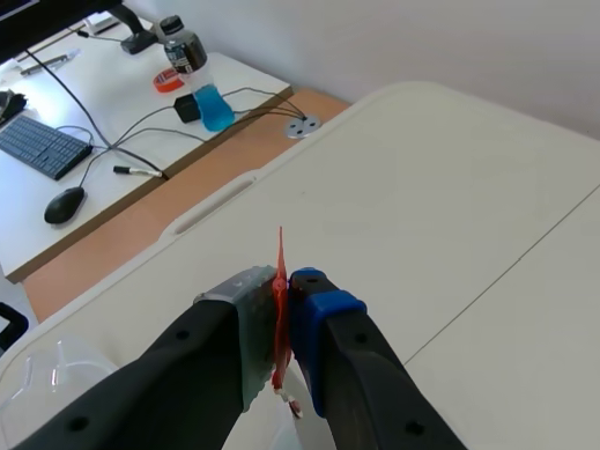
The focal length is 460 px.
Width of the blue liquid near <219, 116> please. Answer: About 0.059m across.
Which has the larger depth value, the keyboard near <38, 145> or the blue liquid near <219, 116>? Answer: That would be the keyboard.
